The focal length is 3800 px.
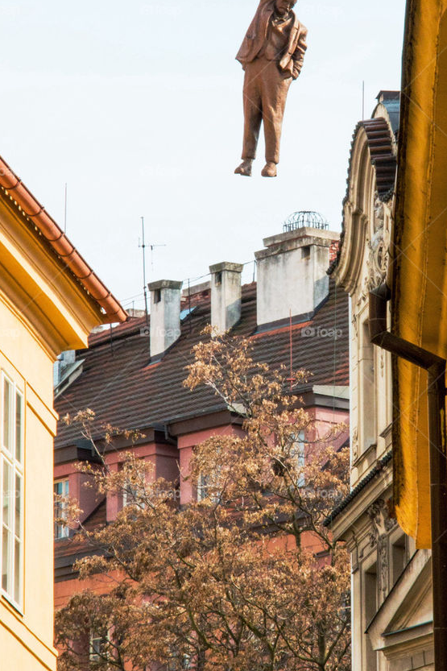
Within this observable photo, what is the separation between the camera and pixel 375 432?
6193 cm

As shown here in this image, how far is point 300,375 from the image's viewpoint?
252ft

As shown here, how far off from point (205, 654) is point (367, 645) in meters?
9.98

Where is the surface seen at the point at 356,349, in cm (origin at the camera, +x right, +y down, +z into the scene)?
(222, 24, 6341)

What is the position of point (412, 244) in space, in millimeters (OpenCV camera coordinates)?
(1363, -655, 27334)

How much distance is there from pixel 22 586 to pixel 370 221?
28.1 meters

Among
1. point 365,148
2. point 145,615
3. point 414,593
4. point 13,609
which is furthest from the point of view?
point 145,615

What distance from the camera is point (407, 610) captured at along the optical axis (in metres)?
46.8

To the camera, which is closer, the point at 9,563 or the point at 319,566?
the point at 9,563

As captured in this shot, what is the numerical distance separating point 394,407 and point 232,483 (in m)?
36.2

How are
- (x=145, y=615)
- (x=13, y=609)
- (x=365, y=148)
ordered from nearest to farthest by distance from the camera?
(x=13, y=609) → (x=365, y=148) → (x=145, y=615)

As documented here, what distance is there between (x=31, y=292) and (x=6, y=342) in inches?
65.8

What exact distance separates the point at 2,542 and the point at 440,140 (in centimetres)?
770

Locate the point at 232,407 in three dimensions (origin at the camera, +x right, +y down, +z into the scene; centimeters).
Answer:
(18, 150, 7874)

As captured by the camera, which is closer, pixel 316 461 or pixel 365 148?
pixel 365 148

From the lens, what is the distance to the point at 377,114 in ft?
195

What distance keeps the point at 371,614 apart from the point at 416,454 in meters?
26.4

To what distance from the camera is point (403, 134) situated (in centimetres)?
2463

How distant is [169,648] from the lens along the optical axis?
6759 centimetres

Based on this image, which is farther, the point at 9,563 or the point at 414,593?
the point at 414,593

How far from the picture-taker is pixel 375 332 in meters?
32.1

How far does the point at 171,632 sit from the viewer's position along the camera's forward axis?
221ft

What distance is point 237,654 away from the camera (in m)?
66.6
